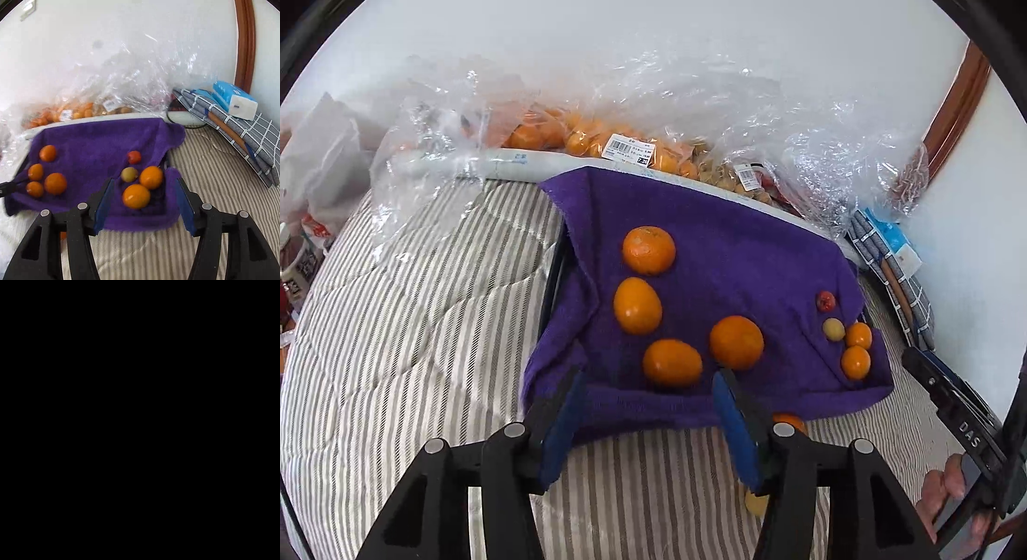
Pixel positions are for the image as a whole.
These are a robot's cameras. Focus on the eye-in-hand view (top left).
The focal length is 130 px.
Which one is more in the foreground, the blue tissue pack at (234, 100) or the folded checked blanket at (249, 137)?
The folded checked blanket.
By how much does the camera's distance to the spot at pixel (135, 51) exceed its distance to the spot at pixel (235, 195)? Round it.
Approx. 17 centimetres.
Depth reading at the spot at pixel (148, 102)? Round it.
Approx. 30 centimetres.
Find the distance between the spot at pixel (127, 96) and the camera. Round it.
Approx. 33 centimetres.
